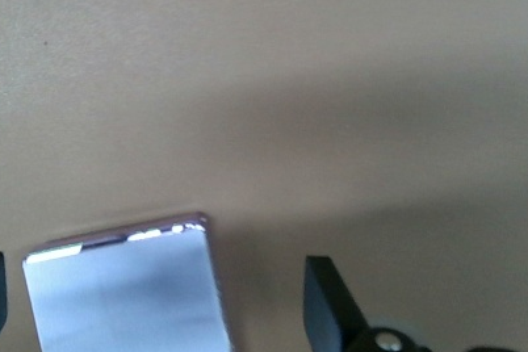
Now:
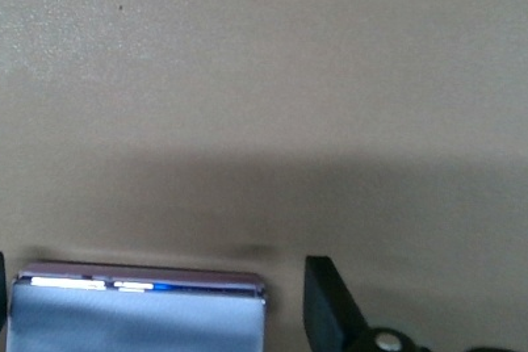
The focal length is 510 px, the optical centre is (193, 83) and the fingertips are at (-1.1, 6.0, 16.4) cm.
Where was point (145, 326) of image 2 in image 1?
[125, 274]
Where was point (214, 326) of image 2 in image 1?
[174, 258]
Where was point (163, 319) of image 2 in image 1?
[137, 264]
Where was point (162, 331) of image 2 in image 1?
[137, 271]
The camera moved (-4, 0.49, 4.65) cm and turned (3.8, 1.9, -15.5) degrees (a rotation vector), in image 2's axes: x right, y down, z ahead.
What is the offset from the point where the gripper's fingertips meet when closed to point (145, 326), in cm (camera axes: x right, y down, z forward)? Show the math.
In image 1: (125, 274)
Lens distortion: small
With the camera's turn undone = (125, 274) rotated by (-3.8, -1.9, 15.5) degrees = (51, 286)
Shift in x = 51 - 145 = -94 px
Pixels from centre = 51 - 193 = -142 px
Depth = (focal length * move right - pixels from centre * move ahead) / shift = (510 * (-4) - (-142) * 4.65) / (-94) = (-2040 - (-660.3)) / (-94) = -1379.7 / (-94) = 14.7 cm
Right of the camera = (x - centre x) * depth / focal length = (145 - 193) * 14.7 / 510 = -1.4 cm
Down from the camera = (y - centre y) * depth / focal length = (326 - 83) * 14.7 / 510 = 7.0 cm
From the fingertips = (right, down, depth) - fingertips = (-1.4, 7.0, 14.7) - (-1.1, 6.0, 16.4) = (-0.3, 1.0, -1.7) cm
Between the fingers? yes
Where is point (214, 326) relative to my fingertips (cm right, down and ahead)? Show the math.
In image 1: (174, 258)
Lens distortion: small
With the camera's turn undone = (174, 258) rotated by (-3.8, -1.9, 15.5) degrees = (104, 283)
Shift in x = 104 - 214 = -110 px
Pixels from centre = 104 - 193 = -89 px
Depth = (focal length * move right - pixels from centre * move ahead) / shift = (510 * (-4) - (-89) * 4.65) / (-110) = (-2040 - (-413.85)) / (-110) = -1626.15 / (-110) = 14.8 cm
Right of the camera = (x - centre x) * depth / focal length = (214 - 193) * 14.8 / 510 = 0.6 cm
Down from the camera = (y - centre y) * depth / focal length = (326 - 83) * 14.8 / 510 = 7.1 cm
From the fingertips = (right, down, depth) - fingertips = (0.6, 7.1, 14.8) - (-1.1, 6.0, 16.4) = (1.7, 1.1, -1.6) cm
Between the fingers? yes
